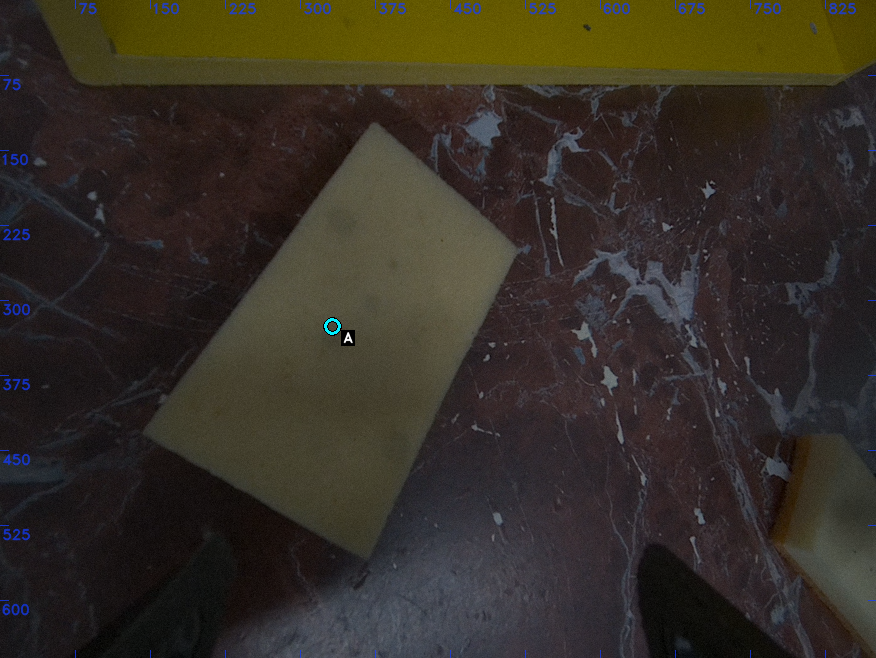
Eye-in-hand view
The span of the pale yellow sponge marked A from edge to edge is 0.069 meters.
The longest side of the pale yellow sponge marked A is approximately 0.115 meters.
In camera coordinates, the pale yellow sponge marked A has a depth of 0.132 meters.
